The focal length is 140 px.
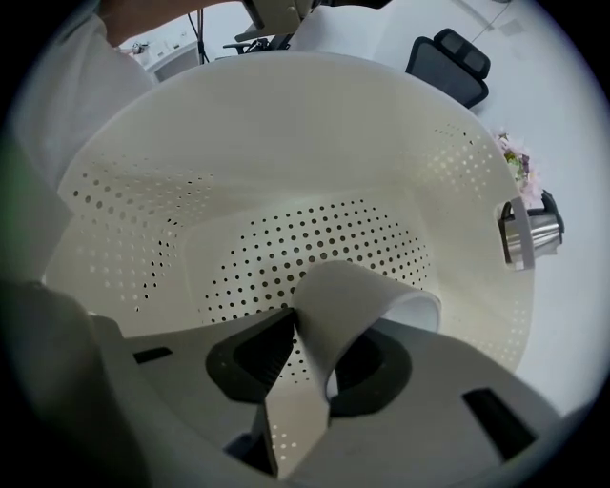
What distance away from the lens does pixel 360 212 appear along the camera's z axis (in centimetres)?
17.2

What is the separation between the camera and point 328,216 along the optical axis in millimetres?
167

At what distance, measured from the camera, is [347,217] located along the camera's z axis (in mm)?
169

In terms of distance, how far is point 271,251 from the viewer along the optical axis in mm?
155

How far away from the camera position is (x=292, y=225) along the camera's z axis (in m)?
0.164

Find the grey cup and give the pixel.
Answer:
(353, 295)

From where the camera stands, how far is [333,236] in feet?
0.536

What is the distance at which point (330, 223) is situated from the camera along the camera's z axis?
6.54 inches

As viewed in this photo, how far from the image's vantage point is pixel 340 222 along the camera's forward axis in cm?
16.7
